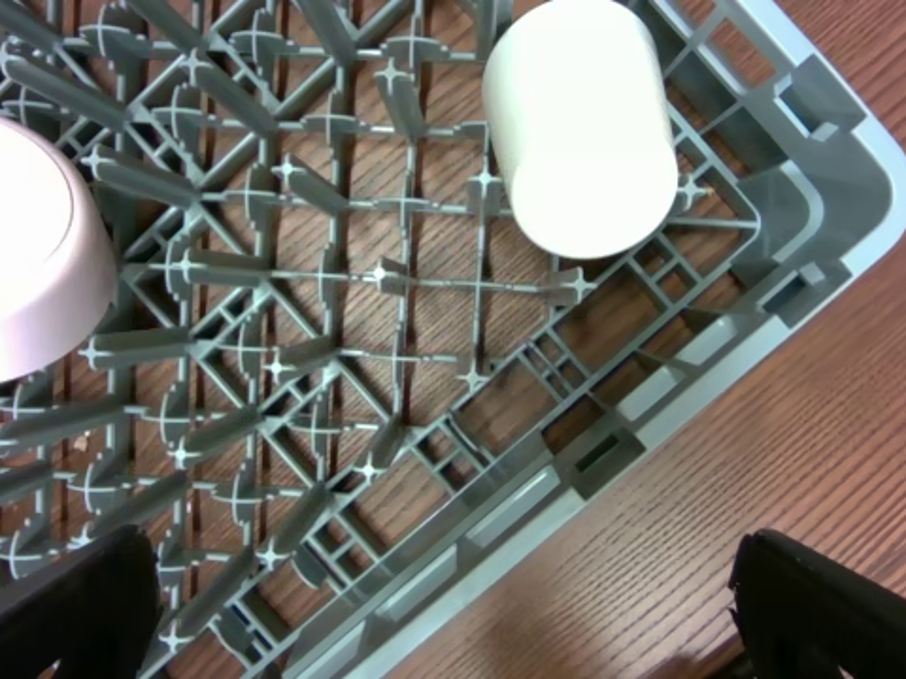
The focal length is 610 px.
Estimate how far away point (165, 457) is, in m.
0.333
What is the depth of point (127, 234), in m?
0.317
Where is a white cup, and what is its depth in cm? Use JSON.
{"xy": [574, 93], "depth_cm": 20.8}
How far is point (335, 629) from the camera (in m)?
0.281
